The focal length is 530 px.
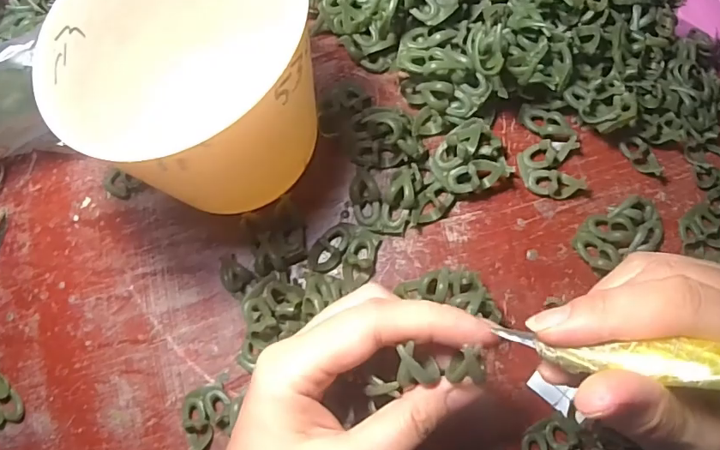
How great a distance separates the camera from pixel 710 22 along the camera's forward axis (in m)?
0.272

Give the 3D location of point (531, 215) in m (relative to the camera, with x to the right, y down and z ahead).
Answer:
(0.094, -0.005, 0.280)

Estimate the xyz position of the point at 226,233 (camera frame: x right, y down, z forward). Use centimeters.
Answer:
(-7.4, 0.4, 28.6)

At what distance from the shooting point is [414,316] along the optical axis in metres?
0.186

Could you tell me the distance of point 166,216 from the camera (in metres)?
0.290

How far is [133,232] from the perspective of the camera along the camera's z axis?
0.945 ft

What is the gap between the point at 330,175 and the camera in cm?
29.4

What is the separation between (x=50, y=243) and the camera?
11.33 inches

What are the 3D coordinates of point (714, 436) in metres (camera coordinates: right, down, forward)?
(0.121, 0.071, 0.139)

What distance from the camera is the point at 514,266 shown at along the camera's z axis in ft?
0.899

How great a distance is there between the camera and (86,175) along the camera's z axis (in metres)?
0.297

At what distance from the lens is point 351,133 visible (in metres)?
0.285
